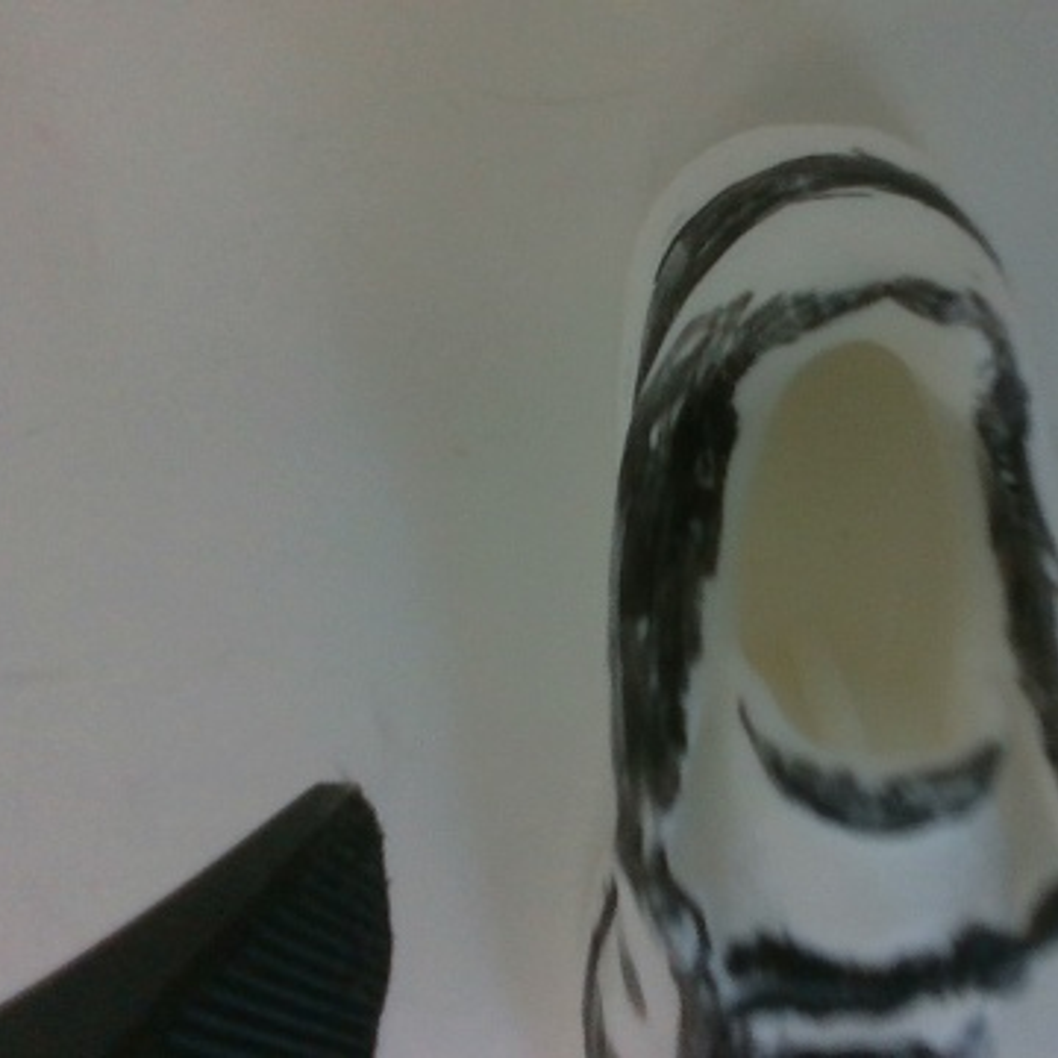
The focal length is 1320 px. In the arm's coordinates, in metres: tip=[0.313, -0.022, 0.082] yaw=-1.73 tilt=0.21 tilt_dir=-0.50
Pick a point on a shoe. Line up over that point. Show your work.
Shoe: pixel (856, 839)
Where the gripper would land: (779, 894)
Gap right in the picture ~ 0.006 m
Gap up in the picture ~ 0.006 m
Picture right, in the arm's axes = (cos(yaw), sin(yaw)) = (cos(-1.73), sin(-1.73)) = (-0.159, -0.987)
Picture up, in the arm's axes = (-sin(yaw), cos(yaw)) = (0.987, -0.159)
Move = gap right * picture right + gap up * picture up = 0.006 * (-0.159, -0.987) + 0.006 * (0.987, -0.159) = (0.005, -0.007) m
Goal = tip + move = (0.313, -0.022) + (0.005, -0.007) = (0.318, -0.029) m
Length of the move = sqrt(0.005**2 + (-0.007)**2) = 0.009 m
Lined up before moving (within 0.02 m)? 0.009 < 0.02, so yes
